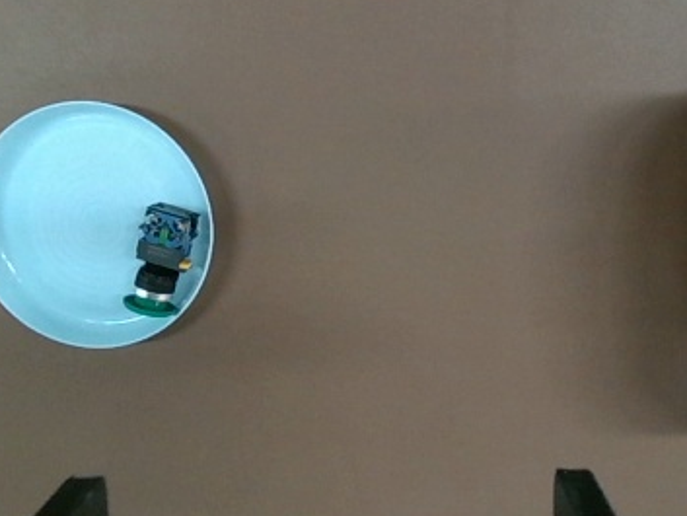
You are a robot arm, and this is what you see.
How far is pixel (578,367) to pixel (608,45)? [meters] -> The distance from pixel (578,367) to pixel (608,45) is 0.24 meters.
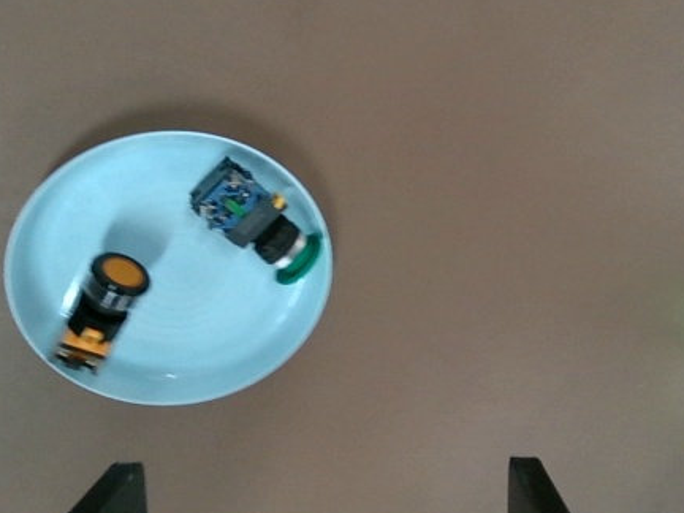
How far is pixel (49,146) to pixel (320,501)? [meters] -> The distance from pixel (49,146) to pixel (320,501) is 0.35 meters.
